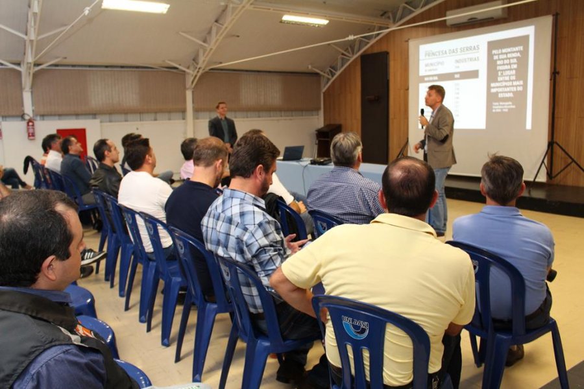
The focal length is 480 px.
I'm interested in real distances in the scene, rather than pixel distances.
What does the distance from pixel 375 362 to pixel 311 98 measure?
10685mm

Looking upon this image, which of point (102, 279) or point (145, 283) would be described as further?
point (102, 279)

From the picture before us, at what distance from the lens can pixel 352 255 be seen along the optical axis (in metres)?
1.39

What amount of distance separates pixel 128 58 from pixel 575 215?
24.8 ft

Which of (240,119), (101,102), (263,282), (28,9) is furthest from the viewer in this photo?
(240,119)

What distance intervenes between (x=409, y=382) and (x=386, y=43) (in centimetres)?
914

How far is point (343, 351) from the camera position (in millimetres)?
1444

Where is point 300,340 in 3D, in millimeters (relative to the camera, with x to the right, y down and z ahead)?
(33, 600, 1984)

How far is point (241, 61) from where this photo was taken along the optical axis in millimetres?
9500

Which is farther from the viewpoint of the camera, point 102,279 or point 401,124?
point 401,124

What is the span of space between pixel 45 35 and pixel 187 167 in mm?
4345

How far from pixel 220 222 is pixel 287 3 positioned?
7.03 m

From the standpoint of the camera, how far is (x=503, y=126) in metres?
7.42

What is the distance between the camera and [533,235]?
1937 mm

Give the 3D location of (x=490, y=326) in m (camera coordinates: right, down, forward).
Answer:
(0.81, 0.54, 1.96)

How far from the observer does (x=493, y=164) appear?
6.95 feet

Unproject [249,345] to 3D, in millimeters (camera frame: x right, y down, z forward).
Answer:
(-178, 636, 2021)

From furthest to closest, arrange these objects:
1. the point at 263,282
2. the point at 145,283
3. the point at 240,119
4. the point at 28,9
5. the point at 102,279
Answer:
the point at 240,119 → the point at 28,9 → the point at 102,279 → the point at 145,283 → the point at 263,282

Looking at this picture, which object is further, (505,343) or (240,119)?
(240,119)

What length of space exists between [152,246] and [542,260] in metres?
2.10

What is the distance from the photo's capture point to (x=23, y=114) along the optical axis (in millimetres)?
8273

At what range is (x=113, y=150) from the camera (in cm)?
456

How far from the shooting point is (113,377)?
1.06m
